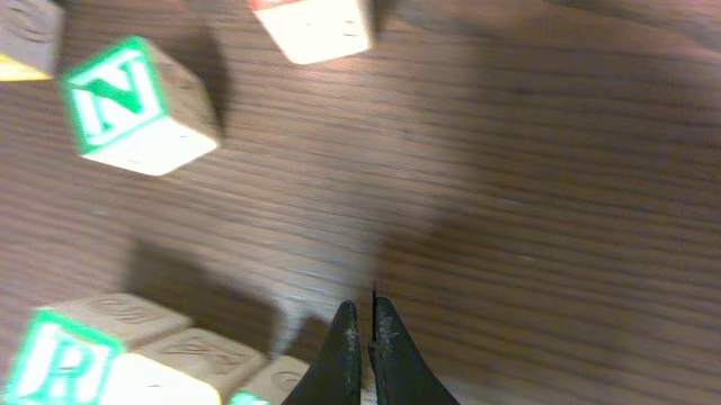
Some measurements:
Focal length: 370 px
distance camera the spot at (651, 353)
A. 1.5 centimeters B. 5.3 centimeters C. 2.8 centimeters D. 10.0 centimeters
D
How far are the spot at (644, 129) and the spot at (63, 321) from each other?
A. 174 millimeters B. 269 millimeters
A
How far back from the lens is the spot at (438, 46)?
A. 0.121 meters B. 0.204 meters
A
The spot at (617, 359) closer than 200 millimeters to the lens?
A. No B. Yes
B
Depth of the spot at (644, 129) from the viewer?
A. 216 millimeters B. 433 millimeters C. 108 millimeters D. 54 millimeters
C
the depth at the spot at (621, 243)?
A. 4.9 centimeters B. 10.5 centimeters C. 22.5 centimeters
B
